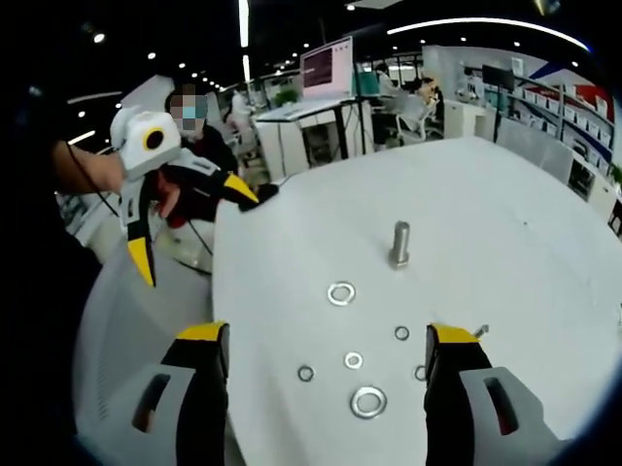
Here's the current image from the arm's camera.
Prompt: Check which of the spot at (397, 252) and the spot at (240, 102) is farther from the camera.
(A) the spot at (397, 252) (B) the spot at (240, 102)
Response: (B) the spot at (240, 102)

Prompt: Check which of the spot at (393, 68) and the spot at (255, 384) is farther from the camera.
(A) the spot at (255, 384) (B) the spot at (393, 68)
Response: (B) the spot at (393, 68)

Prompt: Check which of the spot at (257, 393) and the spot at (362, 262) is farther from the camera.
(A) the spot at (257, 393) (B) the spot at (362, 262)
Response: (B) the spot at (362, 262)

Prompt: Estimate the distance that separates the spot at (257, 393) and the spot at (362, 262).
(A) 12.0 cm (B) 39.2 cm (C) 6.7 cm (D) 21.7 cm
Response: (D) 21.7 cm

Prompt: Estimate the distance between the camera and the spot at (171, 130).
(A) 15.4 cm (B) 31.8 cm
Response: (A) 15.4 cm

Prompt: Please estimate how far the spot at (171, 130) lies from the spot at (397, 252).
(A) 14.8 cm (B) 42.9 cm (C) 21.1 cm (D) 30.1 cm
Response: (D) 30.1 cm

